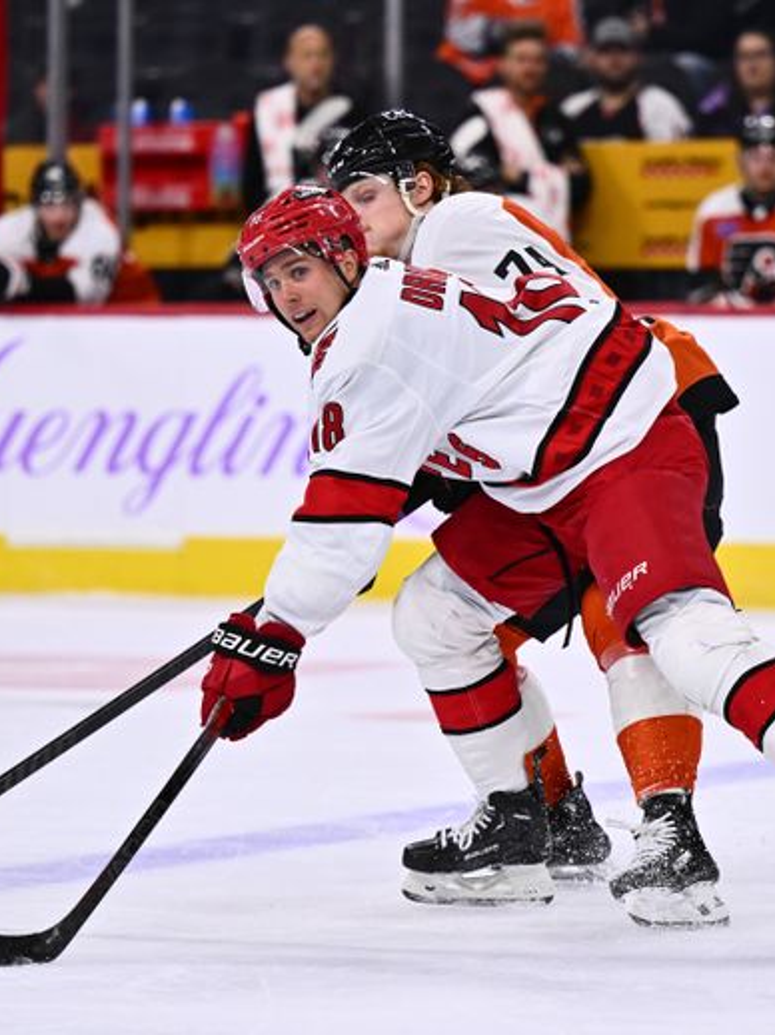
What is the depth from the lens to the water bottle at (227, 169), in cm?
1975.0
